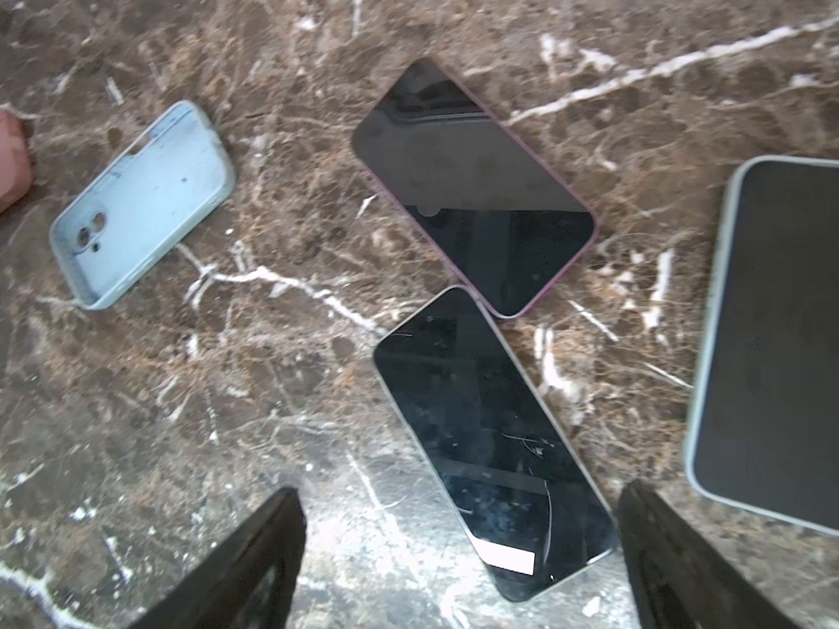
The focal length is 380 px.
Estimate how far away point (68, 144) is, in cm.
30.2
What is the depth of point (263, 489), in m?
0.238
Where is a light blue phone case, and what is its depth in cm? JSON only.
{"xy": [162, 186], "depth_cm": 27.3}
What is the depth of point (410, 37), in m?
0.236
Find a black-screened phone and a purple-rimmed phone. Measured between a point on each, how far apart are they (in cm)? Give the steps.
Black-screened phone: pixel (521, 491), depth ≈ 19.4 cm
Purple-rimmed phone: pixel (503, 216), depth ≈ 20.5 cm
Gap in the image plane ≈ 13.3 cm
Depth gap = 20.5 - 19.4 = 1.1 cm
Distance = √(gap in the image plane² + depth gap²) = √(13.3² + 1.1²) = 13.3 cm
